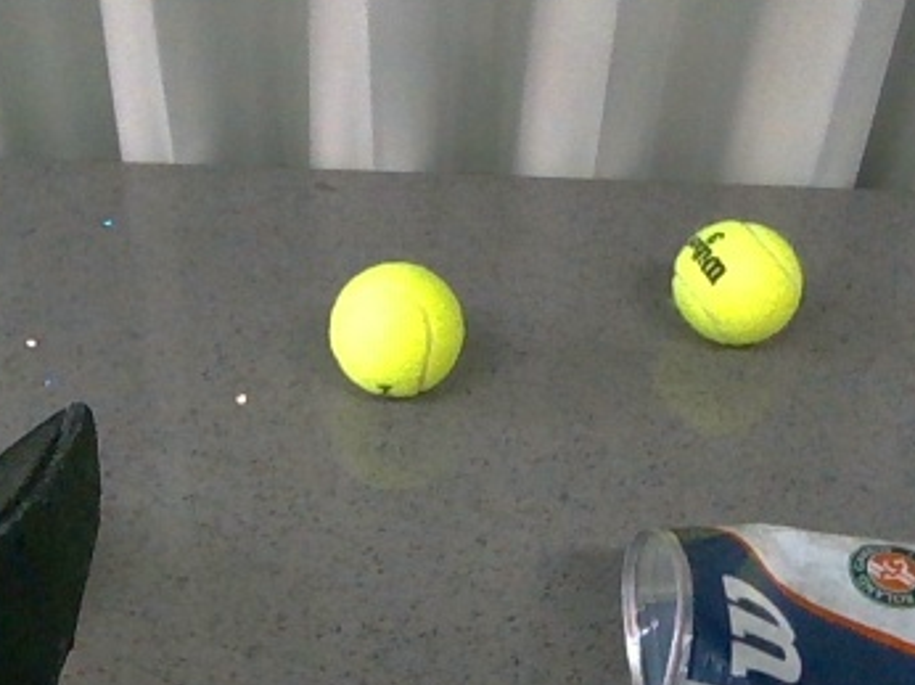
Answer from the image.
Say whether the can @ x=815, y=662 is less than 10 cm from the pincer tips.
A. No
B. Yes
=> A.
